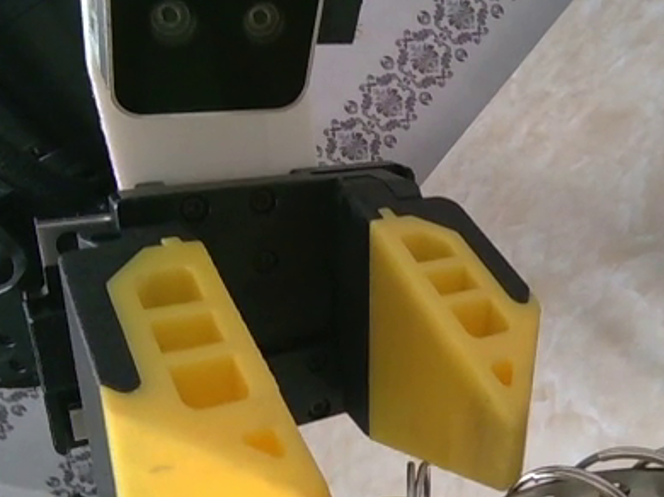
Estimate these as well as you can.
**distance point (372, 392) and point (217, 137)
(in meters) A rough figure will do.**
0.07 m

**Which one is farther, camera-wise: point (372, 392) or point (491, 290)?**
point (372, 392)

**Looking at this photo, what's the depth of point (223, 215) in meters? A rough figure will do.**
0.16 m

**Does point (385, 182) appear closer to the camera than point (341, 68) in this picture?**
yep

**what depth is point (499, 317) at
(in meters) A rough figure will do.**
0.13 m

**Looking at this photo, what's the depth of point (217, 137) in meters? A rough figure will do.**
0.16 m

